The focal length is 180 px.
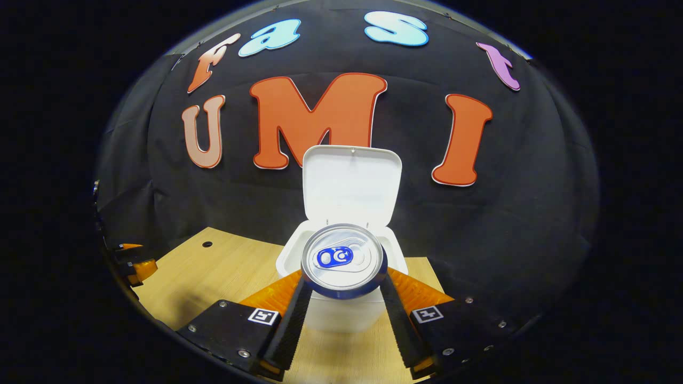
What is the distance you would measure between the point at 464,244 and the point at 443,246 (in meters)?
0.092

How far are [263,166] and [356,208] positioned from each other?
309 mm

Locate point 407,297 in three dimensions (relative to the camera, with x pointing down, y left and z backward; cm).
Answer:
(7.1, -4.0, -8.4)

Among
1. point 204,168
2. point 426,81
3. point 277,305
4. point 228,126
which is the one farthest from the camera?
point 204,168

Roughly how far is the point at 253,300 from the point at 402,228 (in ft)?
1.677

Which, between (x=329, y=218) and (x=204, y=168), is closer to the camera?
(x=329, y=218)

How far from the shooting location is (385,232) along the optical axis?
348 mm

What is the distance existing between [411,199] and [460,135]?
0.251m

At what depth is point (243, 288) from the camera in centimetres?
39.4

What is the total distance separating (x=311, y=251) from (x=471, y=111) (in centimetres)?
51.1

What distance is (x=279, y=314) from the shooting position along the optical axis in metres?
0.064

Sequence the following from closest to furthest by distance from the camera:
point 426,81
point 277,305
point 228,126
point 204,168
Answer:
point 277,305 → point 426,81 → point 228,126 → point 204,168

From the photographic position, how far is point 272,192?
505mm

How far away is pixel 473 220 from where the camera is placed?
46.7cm

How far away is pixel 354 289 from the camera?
3.50 inches

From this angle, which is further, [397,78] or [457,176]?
[457,176]

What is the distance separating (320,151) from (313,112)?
0.150m

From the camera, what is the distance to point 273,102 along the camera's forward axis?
350 millimetres

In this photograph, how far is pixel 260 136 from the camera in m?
0.405

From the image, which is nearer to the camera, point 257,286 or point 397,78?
point 397,78

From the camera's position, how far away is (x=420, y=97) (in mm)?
315

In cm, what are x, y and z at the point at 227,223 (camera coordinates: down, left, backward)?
(13.4, 51.6, -63.1)

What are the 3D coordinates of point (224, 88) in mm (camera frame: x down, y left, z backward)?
(-388, 371, -327)
